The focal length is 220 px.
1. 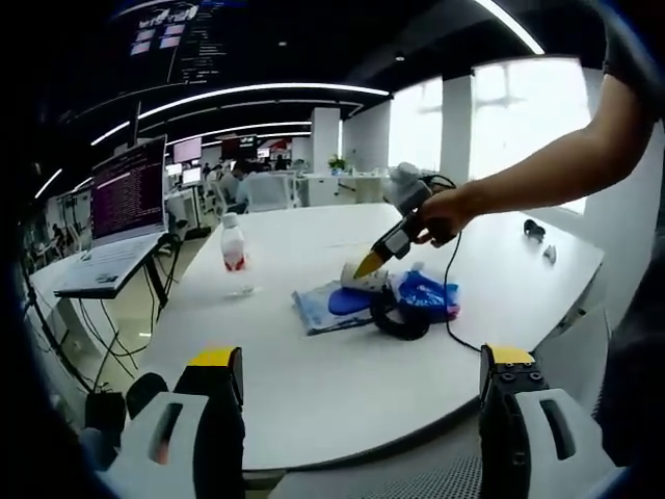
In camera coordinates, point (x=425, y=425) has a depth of 19.9 centimetres.
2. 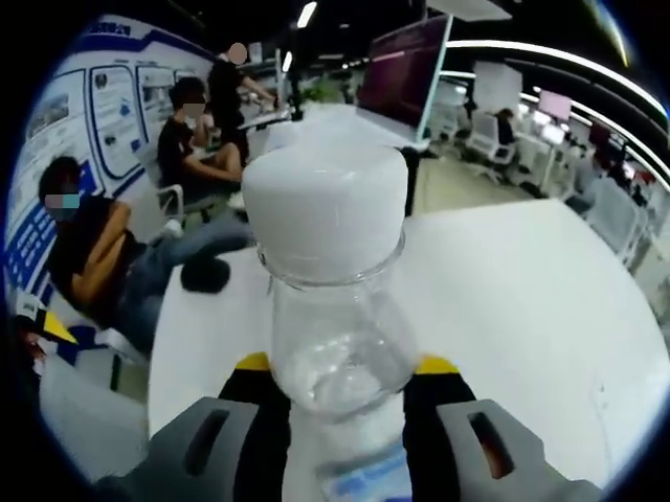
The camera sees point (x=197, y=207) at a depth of 120.0 centimetres.
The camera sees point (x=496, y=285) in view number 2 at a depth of 28.2 centimetres.
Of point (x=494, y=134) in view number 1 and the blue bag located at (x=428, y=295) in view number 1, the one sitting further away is point (x=494, y=134) in view number 1.
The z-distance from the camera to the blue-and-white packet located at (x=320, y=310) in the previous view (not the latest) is 39.7 centimetres.
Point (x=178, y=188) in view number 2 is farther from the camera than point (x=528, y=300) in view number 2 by 74.1 centimetres.
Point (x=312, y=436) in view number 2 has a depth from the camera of 15.5 centimetres.
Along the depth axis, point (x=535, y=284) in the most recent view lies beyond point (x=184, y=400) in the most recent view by 11.1 centimetres.
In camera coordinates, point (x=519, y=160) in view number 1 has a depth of 189.5 centimetres.
